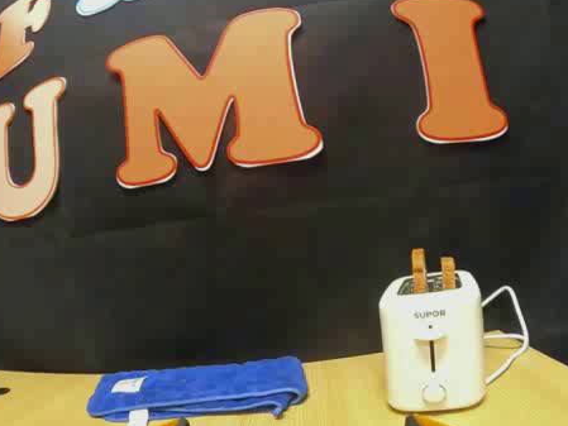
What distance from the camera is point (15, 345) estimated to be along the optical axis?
0.781m

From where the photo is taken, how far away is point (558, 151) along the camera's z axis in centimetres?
60.2

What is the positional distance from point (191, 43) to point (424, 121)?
482 mm

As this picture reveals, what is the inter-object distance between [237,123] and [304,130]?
0.406 ft

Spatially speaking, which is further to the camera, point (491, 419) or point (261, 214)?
point (261, 214)

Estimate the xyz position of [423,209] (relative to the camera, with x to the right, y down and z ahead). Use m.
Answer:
(0.237, -0.010, 0.667)

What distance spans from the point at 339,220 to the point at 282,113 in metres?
0.239

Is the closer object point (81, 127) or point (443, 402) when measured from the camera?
point (443, 402)

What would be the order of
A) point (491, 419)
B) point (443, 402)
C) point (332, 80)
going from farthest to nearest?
point (332, 80), point (443, 402), point (491, 419)

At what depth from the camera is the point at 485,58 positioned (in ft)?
2.053

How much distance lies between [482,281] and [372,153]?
0.322 m

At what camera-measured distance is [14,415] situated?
51.8 cm

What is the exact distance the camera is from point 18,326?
780 mm

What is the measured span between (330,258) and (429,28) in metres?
0.515

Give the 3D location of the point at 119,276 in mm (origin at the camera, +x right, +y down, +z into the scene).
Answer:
(-325, 136, 749)

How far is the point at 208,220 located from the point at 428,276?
395mm

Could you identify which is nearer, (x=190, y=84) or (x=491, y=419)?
(x=491, y=419)

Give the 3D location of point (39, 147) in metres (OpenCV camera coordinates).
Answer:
(-0.542, -0.179, 0.784)

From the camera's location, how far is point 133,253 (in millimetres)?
745

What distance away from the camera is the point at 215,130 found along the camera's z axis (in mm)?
727

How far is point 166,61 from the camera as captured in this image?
744 millimetres

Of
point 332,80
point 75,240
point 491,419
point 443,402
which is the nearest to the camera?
point 491,419

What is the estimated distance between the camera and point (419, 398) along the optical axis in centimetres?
43.1
